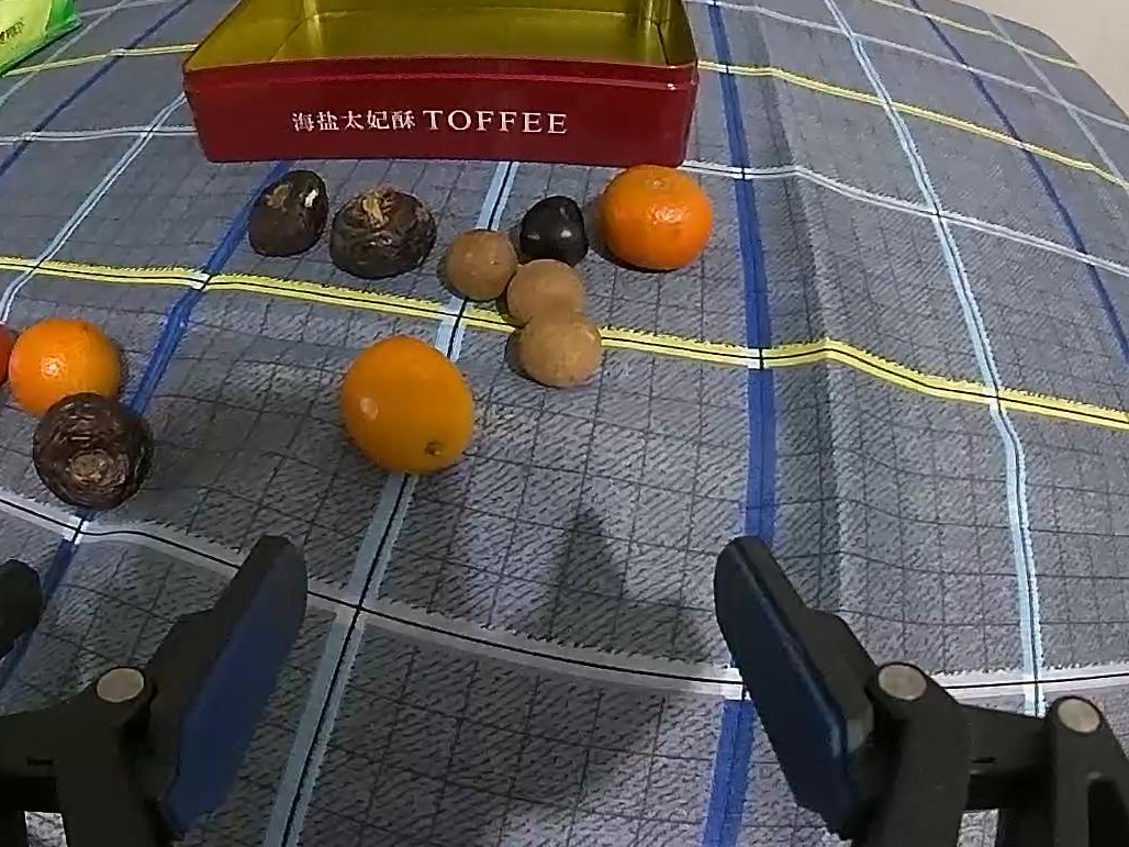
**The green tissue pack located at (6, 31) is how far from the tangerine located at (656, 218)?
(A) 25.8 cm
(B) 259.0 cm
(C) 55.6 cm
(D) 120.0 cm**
C

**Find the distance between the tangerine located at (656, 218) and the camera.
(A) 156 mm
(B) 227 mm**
B

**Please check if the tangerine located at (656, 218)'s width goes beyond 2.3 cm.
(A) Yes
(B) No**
A

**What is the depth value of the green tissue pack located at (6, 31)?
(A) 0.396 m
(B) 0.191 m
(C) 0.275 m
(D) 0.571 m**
A

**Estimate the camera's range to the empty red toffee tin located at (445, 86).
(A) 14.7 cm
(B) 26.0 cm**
B

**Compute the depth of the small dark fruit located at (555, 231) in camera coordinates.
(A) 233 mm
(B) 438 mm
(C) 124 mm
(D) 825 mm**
A

